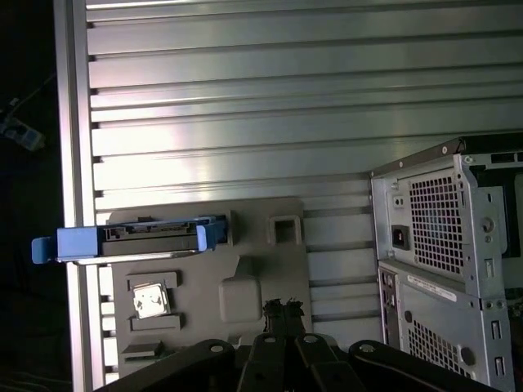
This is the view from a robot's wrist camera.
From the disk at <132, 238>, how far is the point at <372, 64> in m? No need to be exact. 0.33 metres.
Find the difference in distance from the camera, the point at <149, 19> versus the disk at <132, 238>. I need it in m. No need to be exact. 0.16 metres.
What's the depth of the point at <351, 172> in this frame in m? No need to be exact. 0.37 metres.
